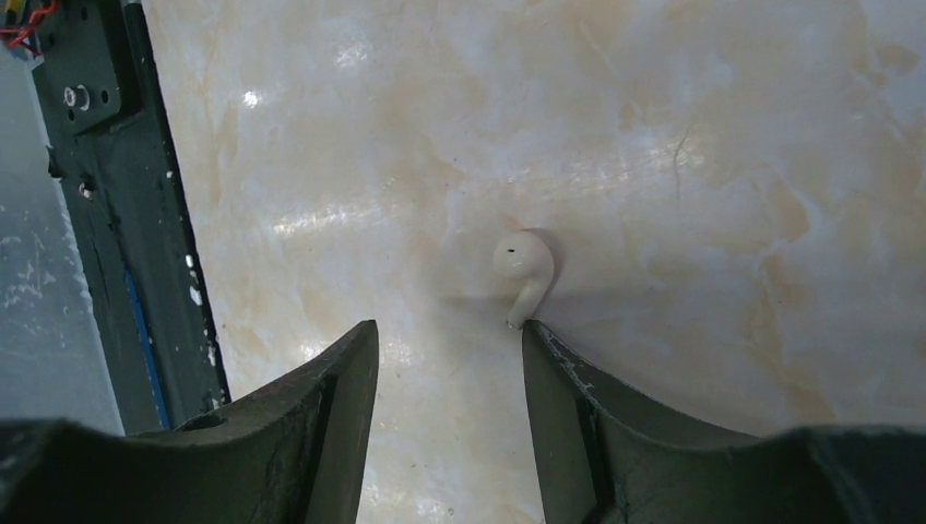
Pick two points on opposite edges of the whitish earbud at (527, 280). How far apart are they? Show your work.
Real span: about 2.5 cm
Endpoints: (516, 233), (534, 310)
Apparent span = sqrt((534 - 516)^2 + (310 - 233)^2) = 79 px
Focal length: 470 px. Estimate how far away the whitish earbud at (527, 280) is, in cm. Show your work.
Depth = focal length * real span / apparent span = 470 * 2.5 / 79 = 14.9 cm
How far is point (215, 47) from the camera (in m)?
0.204
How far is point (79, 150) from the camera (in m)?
0.271
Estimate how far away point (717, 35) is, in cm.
11.1
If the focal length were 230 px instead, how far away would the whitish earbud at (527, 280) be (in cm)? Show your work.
Depth = focal length * real span / apparent span = 230 * 2.5 / 79 = 7.3 cm
